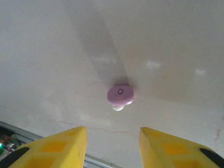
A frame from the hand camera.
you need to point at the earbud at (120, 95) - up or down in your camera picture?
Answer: Up
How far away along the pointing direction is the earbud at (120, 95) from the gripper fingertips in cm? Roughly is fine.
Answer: Around 2 centimeters
